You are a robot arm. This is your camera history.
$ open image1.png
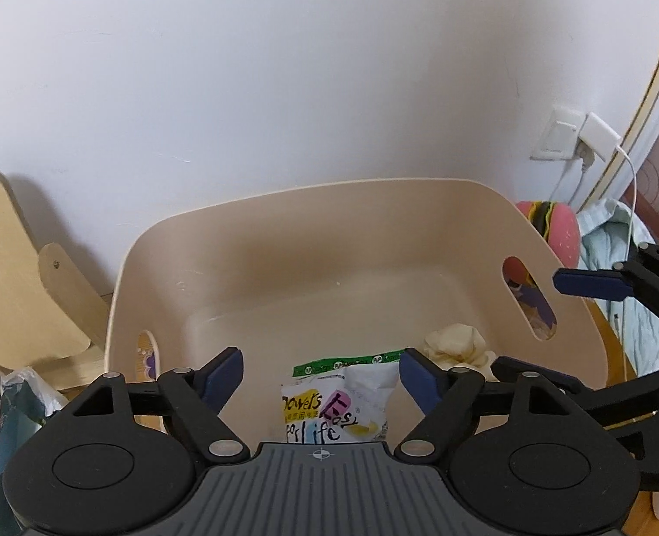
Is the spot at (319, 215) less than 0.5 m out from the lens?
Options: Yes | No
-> Yes
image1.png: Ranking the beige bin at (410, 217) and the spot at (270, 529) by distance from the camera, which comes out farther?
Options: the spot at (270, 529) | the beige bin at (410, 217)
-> the beige bin at (410, 217)
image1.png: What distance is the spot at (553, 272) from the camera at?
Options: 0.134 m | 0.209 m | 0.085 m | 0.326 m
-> 0.209 m
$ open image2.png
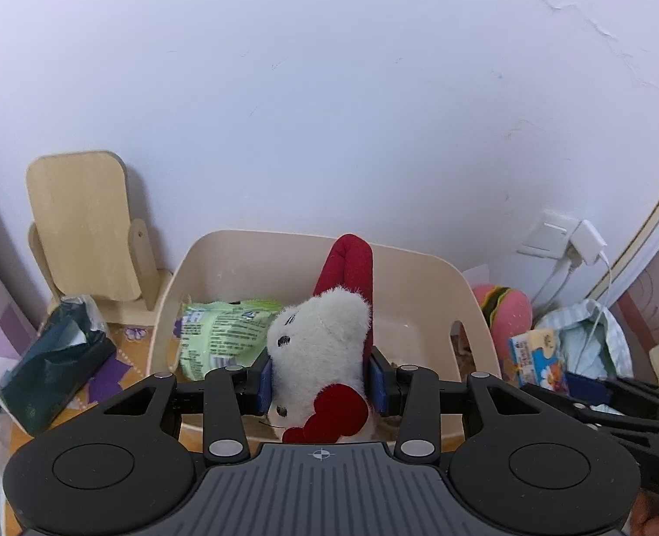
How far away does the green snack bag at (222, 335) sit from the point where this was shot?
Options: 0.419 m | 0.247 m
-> 0.247 m
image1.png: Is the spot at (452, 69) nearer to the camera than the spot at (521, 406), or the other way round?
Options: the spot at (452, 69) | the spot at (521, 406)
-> the spot at (521, 406)
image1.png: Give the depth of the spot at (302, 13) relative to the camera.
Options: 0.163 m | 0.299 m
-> 0.163 m
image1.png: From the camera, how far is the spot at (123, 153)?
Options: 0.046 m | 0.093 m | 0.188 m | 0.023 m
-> 0.188 m
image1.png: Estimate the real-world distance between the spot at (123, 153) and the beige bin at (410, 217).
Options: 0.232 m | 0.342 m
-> 0.232 m
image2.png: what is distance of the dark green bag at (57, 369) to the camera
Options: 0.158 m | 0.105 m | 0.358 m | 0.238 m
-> 0.238 m
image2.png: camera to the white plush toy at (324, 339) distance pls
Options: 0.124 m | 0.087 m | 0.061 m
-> 0.124 m
